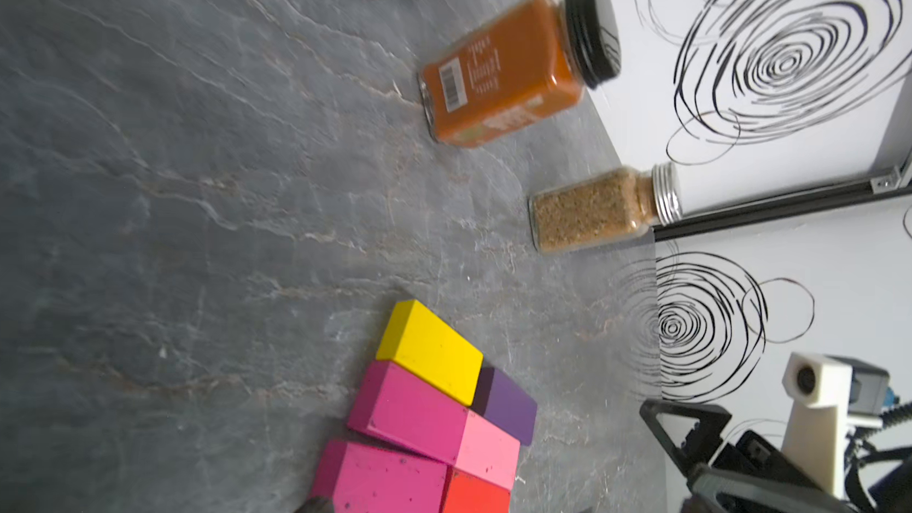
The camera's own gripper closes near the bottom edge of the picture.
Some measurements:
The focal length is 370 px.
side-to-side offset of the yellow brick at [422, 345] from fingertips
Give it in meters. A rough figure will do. left 0.04 m
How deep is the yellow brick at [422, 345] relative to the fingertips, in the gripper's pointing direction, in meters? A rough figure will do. 0.09 m
